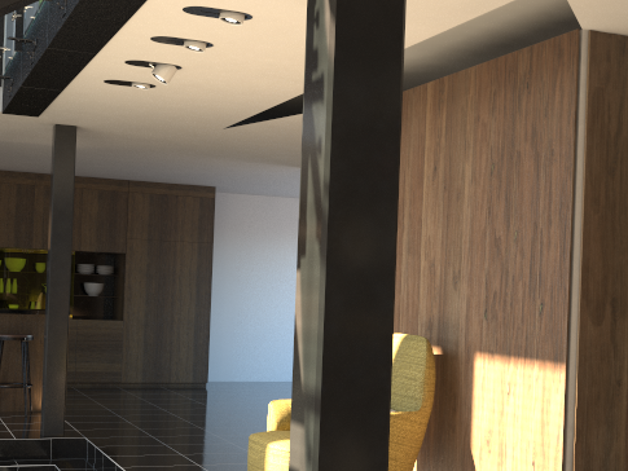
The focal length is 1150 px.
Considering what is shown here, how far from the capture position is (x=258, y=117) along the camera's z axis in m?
11.4

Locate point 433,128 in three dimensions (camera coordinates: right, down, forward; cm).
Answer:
(75, -67, 721)

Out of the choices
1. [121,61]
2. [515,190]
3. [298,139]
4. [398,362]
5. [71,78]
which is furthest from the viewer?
[298,139]

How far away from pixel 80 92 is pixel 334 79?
20.5 ft

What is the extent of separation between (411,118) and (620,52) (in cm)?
205

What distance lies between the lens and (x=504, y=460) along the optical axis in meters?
6.09

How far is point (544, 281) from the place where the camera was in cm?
581

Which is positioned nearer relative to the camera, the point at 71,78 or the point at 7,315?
the point at 71,78

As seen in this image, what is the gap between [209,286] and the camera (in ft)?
51.4

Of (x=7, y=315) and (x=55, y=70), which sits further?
(x=7, y=315)

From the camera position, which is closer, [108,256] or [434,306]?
[434,306]

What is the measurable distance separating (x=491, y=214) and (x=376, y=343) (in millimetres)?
3969

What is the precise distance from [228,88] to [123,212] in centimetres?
762

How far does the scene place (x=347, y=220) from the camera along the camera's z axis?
8.30 ft

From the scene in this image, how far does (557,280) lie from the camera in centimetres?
569

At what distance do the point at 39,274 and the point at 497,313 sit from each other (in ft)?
33.4

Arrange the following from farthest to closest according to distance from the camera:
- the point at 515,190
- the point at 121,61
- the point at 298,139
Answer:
1. the point at 298,139
2. the point at 121,61
3. the point at 515,190

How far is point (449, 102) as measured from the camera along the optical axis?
6999 millimetres

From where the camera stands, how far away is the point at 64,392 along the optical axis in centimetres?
1021

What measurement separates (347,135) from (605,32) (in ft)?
11.6

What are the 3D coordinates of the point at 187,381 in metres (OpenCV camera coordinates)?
(-1.67, 1.95, 15.53)

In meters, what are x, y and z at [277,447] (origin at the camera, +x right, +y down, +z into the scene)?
(-0.20, 1.16, 6.30)

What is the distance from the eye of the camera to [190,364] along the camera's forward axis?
15555 millimetres
